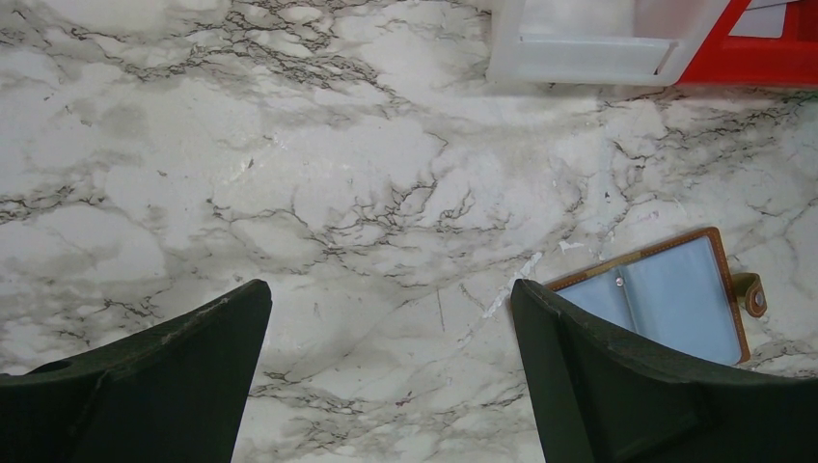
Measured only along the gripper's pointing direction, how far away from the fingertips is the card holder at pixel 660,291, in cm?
7.4cm in the pointing direction.

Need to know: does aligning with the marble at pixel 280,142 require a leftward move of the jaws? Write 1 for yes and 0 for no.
1

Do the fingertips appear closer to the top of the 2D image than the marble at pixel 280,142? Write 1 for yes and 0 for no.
0.

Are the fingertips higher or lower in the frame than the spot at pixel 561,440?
The fingertips are higher in the frame.

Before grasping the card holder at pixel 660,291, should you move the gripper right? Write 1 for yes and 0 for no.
1

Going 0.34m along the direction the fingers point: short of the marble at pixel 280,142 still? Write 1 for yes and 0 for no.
0

